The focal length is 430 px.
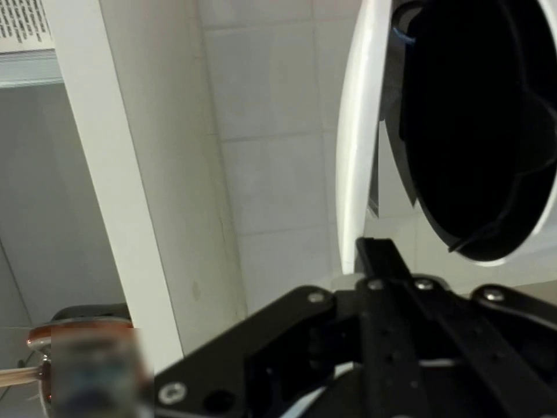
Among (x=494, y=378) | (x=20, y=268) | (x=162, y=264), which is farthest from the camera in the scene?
(x=20, y=268)

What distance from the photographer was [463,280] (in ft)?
1.82

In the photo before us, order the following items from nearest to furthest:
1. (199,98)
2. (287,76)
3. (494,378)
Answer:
(494,378)
(199,98)
(287,76)

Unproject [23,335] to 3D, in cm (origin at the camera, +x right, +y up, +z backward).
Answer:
(-28.4, -14.1, -49.0)

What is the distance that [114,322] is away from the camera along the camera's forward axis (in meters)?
0.26

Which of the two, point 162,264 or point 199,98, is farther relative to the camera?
point 199,98

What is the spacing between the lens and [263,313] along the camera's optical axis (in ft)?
0.37

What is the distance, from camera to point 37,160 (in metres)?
0.44

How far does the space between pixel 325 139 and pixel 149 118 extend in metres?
0.29

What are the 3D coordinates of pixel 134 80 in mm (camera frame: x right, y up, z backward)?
(-61, 55, -184)

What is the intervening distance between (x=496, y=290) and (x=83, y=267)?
46.6cm

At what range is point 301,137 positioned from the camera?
1.519 feet

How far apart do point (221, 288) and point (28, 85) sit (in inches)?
8.54

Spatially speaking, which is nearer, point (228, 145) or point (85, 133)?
point (85, 133)

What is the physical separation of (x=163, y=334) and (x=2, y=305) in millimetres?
353

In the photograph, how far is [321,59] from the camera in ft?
1.43

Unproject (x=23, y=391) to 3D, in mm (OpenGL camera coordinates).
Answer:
(-260, -187, -449)

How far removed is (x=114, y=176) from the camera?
0.17m

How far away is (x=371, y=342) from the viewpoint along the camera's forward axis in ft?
0.30

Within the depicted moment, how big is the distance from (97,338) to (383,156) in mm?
343

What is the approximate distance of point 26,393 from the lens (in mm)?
445

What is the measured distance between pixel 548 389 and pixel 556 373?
0.04 meters
